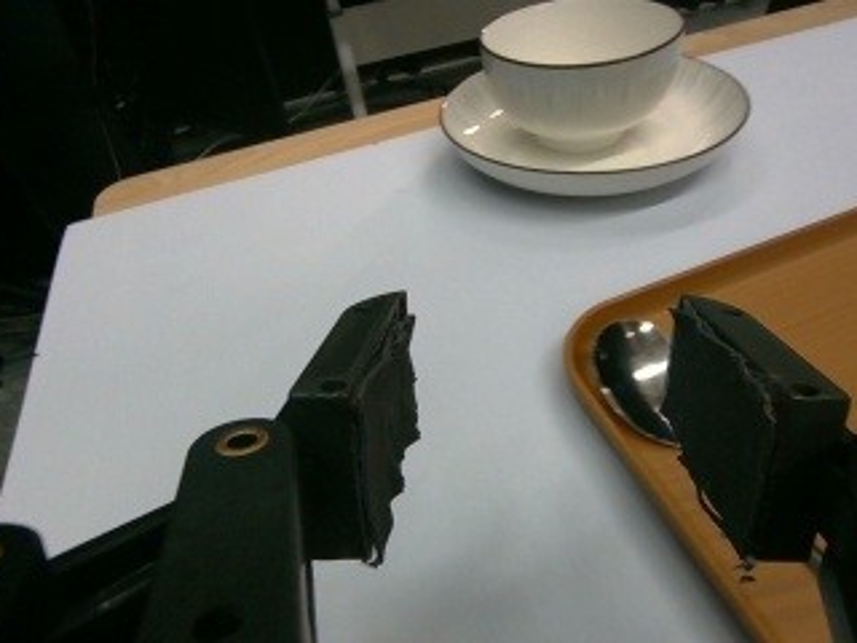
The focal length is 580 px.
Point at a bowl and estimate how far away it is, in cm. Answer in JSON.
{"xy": [563, 87], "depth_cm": 29.6}
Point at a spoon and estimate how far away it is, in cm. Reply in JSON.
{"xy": [630, 349], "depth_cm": 22.1}
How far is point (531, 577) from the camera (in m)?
0.177
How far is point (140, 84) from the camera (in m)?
1.668
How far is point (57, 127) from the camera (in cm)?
113.7
